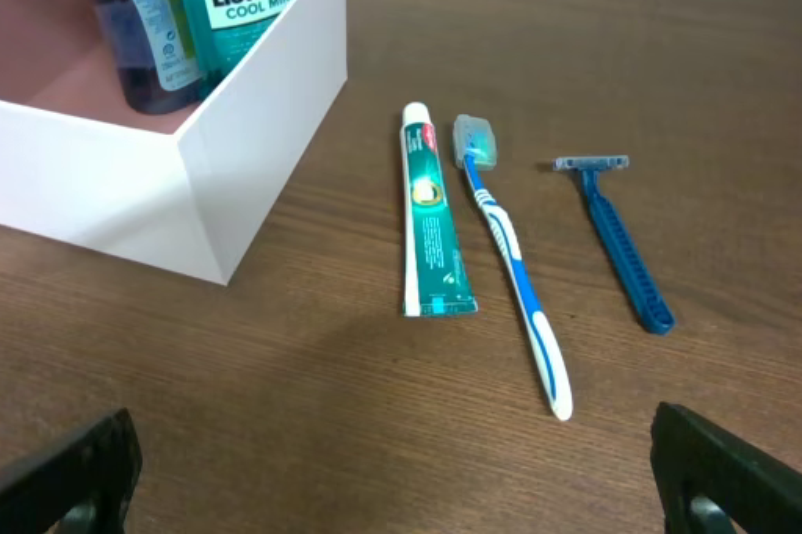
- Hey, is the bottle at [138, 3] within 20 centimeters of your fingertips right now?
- no
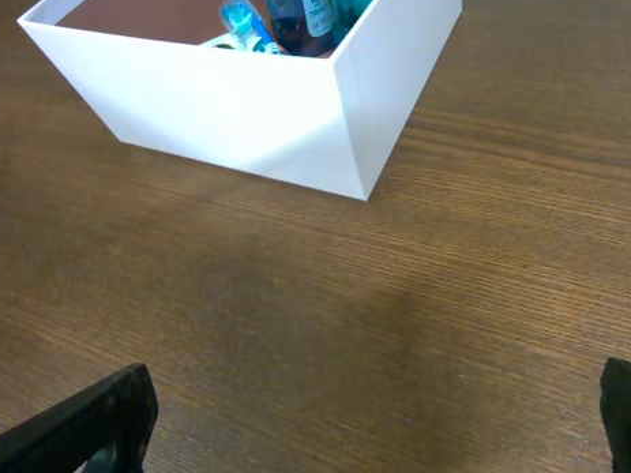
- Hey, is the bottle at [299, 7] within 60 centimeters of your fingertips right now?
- yes
